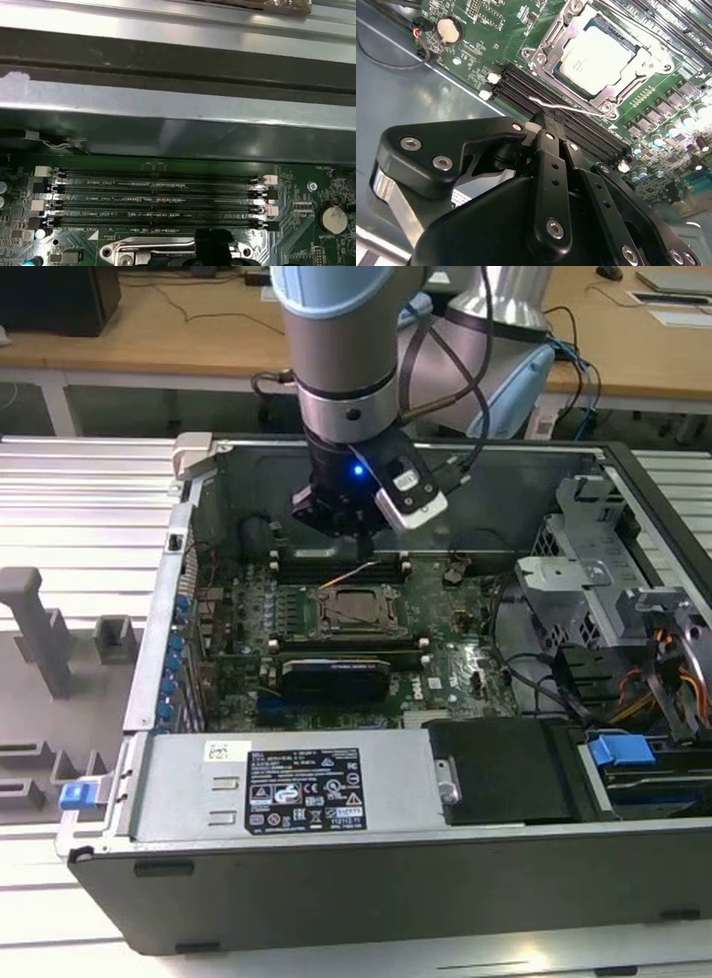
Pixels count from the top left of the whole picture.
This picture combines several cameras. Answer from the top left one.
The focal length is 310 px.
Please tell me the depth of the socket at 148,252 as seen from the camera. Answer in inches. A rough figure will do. about 8 in
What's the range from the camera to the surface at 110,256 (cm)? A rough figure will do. about 20 cm
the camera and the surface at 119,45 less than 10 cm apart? yes
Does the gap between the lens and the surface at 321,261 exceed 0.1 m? yes
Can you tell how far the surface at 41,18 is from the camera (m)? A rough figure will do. about 0.25 m
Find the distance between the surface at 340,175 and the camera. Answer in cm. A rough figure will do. about 23 cm
